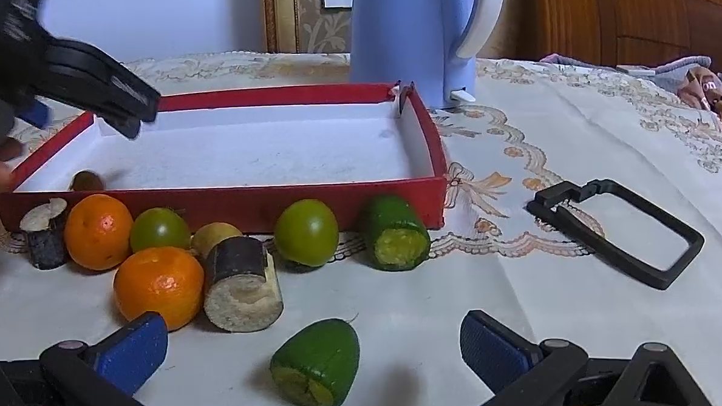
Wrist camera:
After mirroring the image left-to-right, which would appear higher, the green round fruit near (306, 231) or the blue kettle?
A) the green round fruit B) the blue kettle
B)
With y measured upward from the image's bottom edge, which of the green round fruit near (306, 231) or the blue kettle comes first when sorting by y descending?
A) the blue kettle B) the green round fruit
A)
